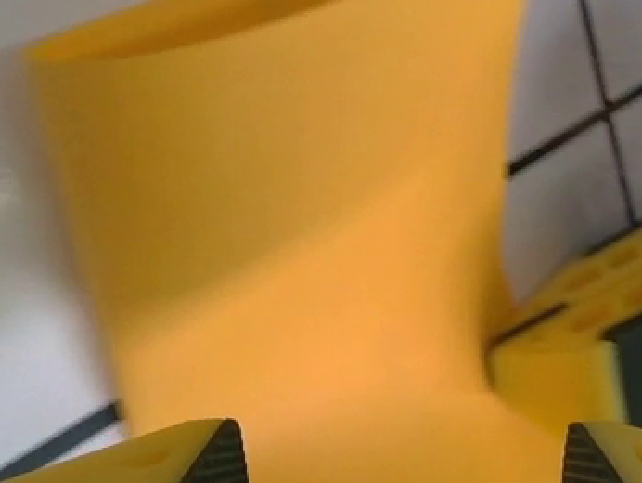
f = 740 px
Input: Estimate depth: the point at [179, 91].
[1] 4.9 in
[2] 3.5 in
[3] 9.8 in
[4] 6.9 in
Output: 1
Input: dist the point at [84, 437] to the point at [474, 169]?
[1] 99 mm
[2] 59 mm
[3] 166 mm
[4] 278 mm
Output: 1
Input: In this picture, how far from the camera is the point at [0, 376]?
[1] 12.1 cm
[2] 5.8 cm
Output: 1
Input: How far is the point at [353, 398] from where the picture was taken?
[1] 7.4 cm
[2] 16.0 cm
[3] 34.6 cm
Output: 2
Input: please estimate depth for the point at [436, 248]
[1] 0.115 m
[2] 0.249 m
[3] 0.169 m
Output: 3
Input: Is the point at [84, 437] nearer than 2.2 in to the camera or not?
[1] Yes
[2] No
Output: 2
